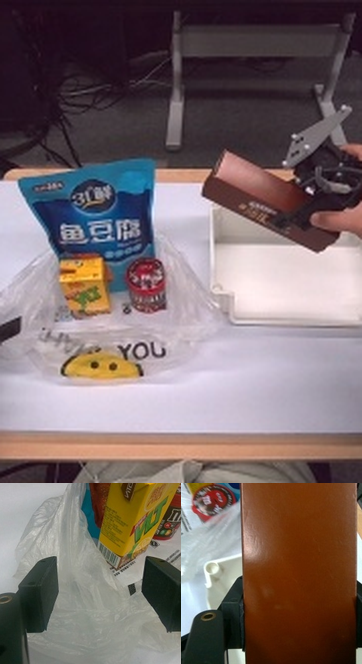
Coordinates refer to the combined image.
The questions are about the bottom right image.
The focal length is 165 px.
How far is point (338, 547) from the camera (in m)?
0.07
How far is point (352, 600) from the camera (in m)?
0.07
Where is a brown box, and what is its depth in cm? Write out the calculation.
Pixel: (299, 569)
Edge pixels: (243, 573), (356, 573)
Apparent size = 356 − 243 = 113 px
True size ≈ 4.9 cm
Distance = focal length × true size ÷ apparent size = 165 × 4.9 ÷ 113 = 7.2 cm
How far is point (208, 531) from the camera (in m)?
0.23
